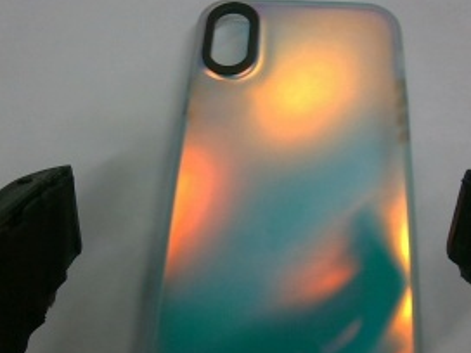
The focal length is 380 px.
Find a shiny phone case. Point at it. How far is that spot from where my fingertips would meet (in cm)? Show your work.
Where the fingertips would meet: at (260, 193), depth ≈ 11.4 cm
Shiny phone case: at (295, 211), depth ≈ 11.3 cm
Forward = object depth - fingertip depth = 11.3 - 11.4 = -0.1 cm
Right of the fingertips ≈ 1.0 cm
Down from the fingertips ≈ 0.6 cm
Total distance = √(forward² + right² + down²) = √((-0.1)² + 1.0² + 0.6²) = 1.2 cm
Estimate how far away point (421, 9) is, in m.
0.151
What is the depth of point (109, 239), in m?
0.123
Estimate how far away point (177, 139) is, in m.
0.125
